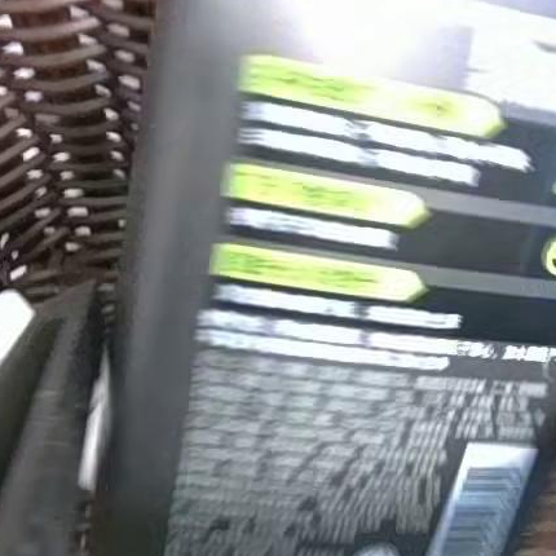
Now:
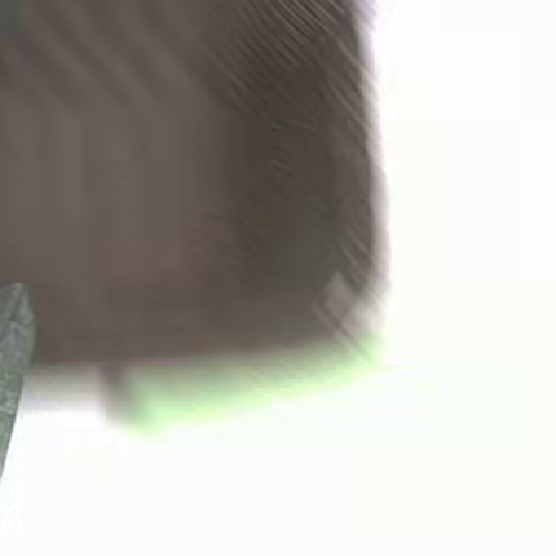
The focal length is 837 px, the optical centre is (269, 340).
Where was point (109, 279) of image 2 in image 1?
out of view
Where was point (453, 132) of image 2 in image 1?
out of view
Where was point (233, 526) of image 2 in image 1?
out of view
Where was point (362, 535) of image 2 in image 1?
out of view
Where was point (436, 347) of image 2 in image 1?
out of view
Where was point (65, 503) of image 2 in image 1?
out of view
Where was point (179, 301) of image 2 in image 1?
out of view
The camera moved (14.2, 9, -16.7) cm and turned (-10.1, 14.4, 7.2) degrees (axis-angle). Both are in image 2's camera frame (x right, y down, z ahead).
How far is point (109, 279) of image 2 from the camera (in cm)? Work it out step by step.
Same point in image 1: out of view, so can't triangulate
Estimated depth ≈ 36.2 cm
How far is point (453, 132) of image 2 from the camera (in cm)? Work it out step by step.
Same point in image 1: out of view, so can't triangulate
Estimated depth ≈ 42.4 cm
